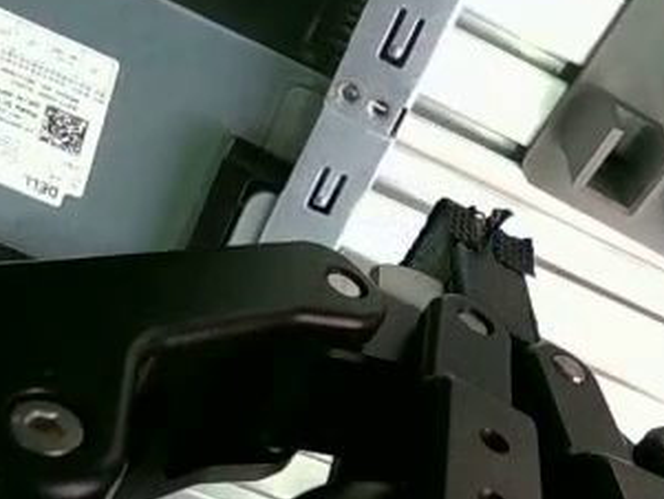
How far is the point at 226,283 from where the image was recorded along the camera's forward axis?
0.103 m

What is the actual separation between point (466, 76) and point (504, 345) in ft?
0.810

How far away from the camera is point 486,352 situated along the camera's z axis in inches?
4.57

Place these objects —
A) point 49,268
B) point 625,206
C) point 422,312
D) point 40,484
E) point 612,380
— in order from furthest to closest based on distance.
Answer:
1. point 612,380
2. point 625,206
3. point 422,312
4. point 49,268
5. point 40,484

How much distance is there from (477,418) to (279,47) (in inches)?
4.92

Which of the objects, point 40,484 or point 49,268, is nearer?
point 40,484

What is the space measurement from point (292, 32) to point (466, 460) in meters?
0.146

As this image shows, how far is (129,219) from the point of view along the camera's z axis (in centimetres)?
22.1

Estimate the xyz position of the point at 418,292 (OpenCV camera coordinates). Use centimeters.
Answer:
(1.3, 0.7, 13.4)

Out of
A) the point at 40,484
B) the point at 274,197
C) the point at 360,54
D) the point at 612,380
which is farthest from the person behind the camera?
the point at 612,380

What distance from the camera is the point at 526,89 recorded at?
13.82 inches

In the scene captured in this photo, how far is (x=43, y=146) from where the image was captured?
214 mm

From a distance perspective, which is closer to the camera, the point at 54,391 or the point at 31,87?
the point at 54,391

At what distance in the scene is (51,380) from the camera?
0.078 metres

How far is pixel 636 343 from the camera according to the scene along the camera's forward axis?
402mm

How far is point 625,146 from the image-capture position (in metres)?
0.341

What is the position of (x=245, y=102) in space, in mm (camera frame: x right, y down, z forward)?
(-19, -33, 202)

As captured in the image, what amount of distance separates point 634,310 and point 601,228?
0.047 meters

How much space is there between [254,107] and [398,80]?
0.038 metres

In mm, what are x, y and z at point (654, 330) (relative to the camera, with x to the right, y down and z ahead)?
(152, 38, 398)

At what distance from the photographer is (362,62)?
0.179 metres

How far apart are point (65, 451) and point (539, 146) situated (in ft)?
1.024

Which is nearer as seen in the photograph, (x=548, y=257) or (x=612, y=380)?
(x=548, y=257)
